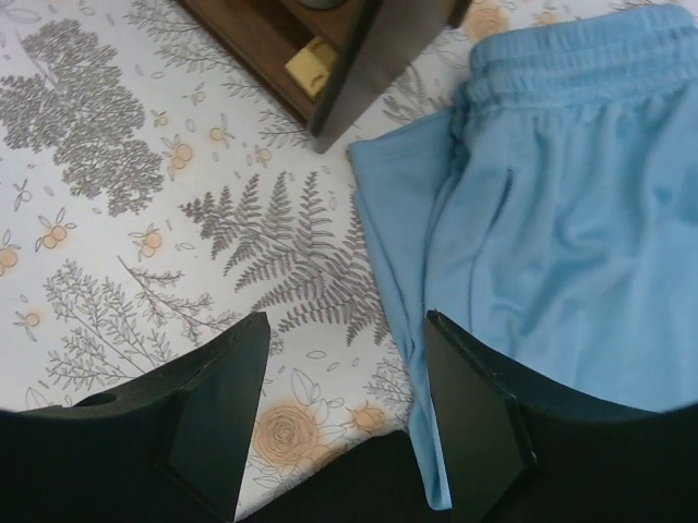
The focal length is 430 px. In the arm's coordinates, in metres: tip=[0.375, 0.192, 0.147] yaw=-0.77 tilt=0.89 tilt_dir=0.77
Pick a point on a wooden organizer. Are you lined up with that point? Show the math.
Wooden organizer: pixel (376, 37)
Where the gripper would land if it went straight down: (340, 299)
Error right in the picture: about 0.015 m
Error up in the picture: about 0.117 m
Picture right, in the arm's axes = (cos(yaw), sin(yaw)) = (cos(-0.77), sin(-0.77)) = (0.718, -0.696)
Picture up, in the arm's axes = (-sin(yaw), cos(yaw)) = (0.696, 0.718)
Move = error right * picture right + error up * picture up = 0.015 * (0.718, -0.696) + 0.117 * (0.696, 0.718) = (0.092, 0.074) m
New position = tip + move = (0.375, 0.192) + (0.092, 0.074) = (0.467, 0.266) m
Distance to move = sqrt(0.092^2 + 0.074^2) = 0.118 m
Lined up (within 0.02 m)? 0.118 >= 0.02, so no
